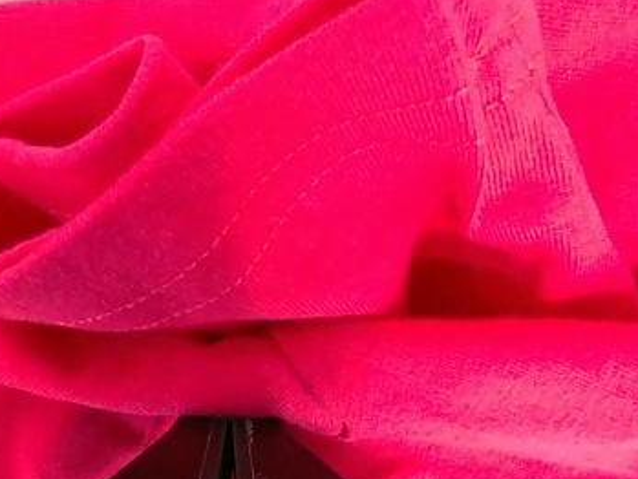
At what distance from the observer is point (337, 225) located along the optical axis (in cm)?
10.7

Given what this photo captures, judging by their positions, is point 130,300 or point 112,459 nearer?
point 130,300

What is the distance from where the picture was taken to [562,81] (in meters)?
0.11

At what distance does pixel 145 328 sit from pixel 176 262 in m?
0.01

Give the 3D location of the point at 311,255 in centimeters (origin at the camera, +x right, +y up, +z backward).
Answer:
(-0.1, -0.2, -10.7)

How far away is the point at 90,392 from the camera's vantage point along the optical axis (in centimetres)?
11.1

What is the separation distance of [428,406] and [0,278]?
2.66 inches

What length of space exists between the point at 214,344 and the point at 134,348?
13 mm

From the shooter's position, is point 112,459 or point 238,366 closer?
point 238,366

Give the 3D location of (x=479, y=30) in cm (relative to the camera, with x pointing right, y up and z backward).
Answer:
(2.1, 2.7, -9.9)

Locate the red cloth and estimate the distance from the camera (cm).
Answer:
(255, 212), 10.2 cm

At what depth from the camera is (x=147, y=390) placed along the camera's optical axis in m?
0.11

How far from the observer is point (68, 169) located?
0.10 meters

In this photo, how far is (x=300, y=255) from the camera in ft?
0.35

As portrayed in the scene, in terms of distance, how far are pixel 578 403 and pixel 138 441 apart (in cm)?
7.6

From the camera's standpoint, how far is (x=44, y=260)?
9.8cm

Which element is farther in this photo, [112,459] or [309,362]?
[112,459]

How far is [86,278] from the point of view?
0.10 m
